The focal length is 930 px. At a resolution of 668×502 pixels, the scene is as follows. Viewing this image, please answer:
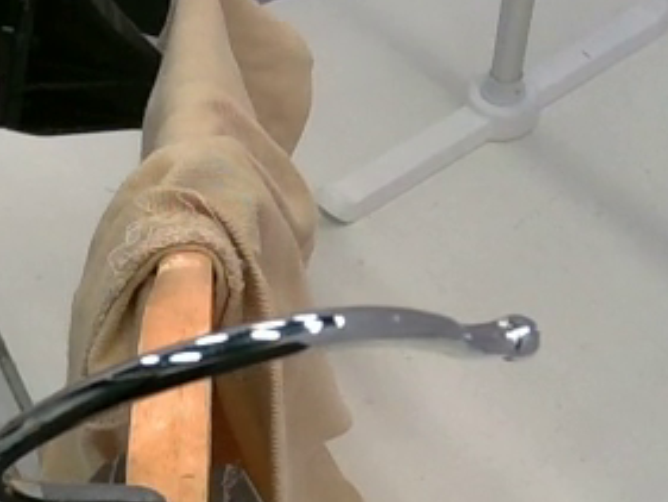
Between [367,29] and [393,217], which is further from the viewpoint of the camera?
[367,29]

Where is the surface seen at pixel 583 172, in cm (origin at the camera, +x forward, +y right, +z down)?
(77.3, 19.3, -5.9)

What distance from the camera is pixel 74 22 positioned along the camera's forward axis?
13.47 inches

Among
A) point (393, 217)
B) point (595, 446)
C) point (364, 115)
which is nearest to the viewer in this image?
point (595, 446)

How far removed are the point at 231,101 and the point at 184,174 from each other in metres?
0.04

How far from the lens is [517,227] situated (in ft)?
2.42

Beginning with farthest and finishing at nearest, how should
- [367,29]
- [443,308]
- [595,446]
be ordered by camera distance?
1. [367,29]
2. [443,308]
3. [595,446]

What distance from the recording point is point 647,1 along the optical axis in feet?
2.93

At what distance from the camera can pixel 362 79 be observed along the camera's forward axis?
0.87 m

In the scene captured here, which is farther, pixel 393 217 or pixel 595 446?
pixel 393 217

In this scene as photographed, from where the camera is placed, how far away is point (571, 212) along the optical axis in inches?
29.26

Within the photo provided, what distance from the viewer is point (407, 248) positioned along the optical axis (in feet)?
2.38

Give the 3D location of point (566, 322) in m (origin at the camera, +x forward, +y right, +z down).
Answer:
(0.672, 0.161, 0.051)

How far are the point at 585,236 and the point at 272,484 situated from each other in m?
0.58

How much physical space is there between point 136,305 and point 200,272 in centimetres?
1.6

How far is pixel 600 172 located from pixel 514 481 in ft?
0.95

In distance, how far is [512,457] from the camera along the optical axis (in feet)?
1.97

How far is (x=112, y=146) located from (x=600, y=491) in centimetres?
49.6

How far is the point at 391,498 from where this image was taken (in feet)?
1.91

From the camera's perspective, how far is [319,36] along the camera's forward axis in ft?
3.00

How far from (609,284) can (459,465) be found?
7.35 inches

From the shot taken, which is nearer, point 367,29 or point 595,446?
point 595,446

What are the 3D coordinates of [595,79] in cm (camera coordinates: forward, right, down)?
(84.7, 21.8, -14.2)
